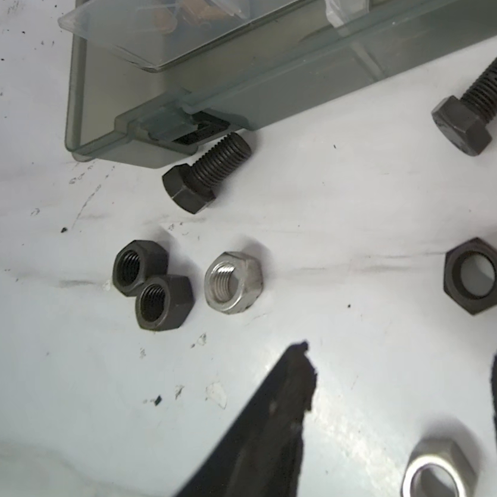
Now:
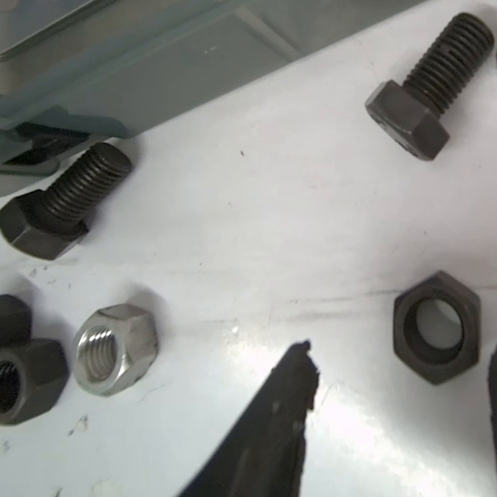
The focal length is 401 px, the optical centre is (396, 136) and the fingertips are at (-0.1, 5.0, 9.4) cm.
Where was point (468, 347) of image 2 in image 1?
out of view
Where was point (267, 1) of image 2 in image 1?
[370, 38]
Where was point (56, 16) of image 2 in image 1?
[204, 41]
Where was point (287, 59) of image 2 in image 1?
[374, 80]
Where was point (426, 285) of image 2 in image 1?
[469, 244]
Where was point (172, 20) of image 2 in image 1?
[310, 47]
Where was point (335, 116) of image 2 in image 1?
[407, 122]
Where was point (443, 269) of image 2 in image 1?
[480, 237]
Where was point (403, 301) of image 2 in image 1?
[452, 254]
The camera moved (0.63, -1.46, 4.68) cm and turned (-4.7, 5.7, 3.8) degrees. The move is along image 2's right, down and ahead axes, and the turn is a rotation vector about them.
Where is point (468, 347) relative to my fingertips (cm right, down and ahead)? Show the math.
Same point in image 1: out of view, so can't triangulate
Estimated depth: about 10.5 cm
Right of the camera: about 1.9 cm
Down from the camera: about 5.2 cm
From the fingertips = (right, down, depth) - fingertips = (1.9, 5.2, 10.5) - (-0.1, 5.0, 9.4) = (2.0, 0.2, 1.1) cm
Between the fingers? maybe
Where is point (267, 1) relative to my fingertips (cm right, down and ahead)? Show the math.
Same point in image 1: (370, 38)
Lens distortion: small
Corrected for the turn = (370, 38) rotated by (4.7, -5.7, -3.8) degrees = (321, 4)
Disparity in x = 321 - 267 = 54 px
Pixels from centre = 321 - 396 = -75 px
Depth = (focal length * move right - pixels from centre * move ahead) / disparity = (401 * 0.63 - (-75) * 4.68) / 54 = (252.63 - (-351)) / 54 = 603.63 / 54 = 11.2 cm
Right of the camera: about -3.6 cm
Down from the camera: about -3.5 cm
From the fingertips = (right, down, depth) - fingertips = (-3.6, -3.5, 11.2) - (-0.1, 5.0, 9.4) = (-3.5, -8.5, 1.8) cm
Between the fingers? no
